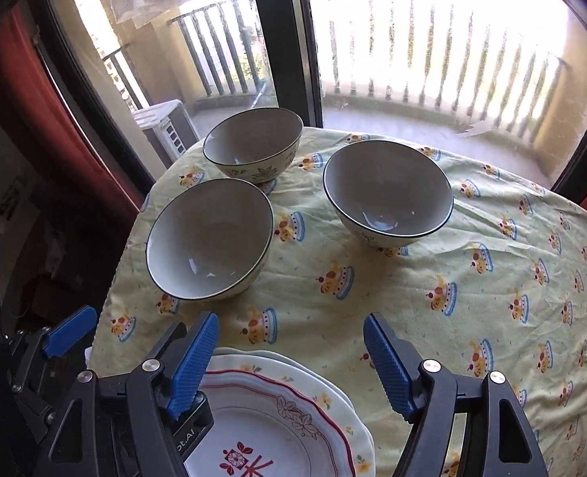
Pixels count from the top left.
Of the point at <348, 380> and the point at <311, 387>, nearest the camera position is the point at <311, 387>.
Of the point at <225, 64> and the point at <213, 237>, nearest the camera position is the point at <213, 237>.
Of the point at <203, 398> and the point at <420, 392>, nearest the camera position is the point at <420, 392>.
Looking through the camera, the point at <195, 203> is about 0.244 m away.
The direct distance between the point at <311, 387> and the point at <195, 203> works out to 0.206 m.
